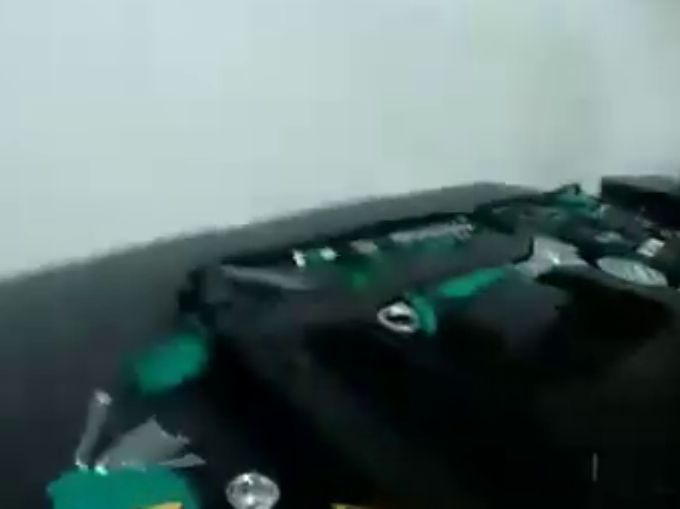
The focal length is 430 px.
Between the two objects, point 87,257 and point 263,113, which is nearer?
point 87,257

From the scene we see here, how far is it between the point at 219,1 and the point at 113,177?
0.922 feet

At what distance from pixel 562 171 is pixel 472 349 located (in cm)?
111.0

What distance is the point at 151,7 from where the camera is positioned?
0.44 m

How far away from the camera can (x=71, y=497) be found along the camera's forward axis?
10.6 centimetres

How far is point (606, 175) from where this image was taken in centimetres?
125.4

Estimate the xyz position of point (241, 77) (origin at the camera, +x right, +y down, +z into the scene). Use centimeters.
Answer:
(-12.1, -24.4, 53.0)

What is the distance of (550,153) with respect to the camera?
3.308 ft

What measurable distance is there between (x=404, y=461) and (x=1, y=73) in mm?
548

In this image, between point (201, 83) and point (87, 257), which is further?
point (201, 83)

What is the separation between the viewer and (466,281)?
228mm

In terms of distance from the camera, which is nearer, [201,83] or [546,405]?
[546,405]

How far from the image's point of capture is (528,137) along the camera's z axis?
0.94 meters

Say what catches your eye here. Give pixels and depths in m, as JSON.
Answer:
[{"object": "open toolbox", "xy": [550, 363], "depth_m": 0.146}]

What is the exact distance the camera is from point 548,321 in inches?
7.07

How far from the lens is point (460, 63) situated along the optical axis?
760mm

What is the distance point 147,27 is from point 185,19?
52mm

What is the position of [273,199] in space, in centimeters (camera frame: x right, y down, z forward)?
(-9.2, -7.9, 59.6)
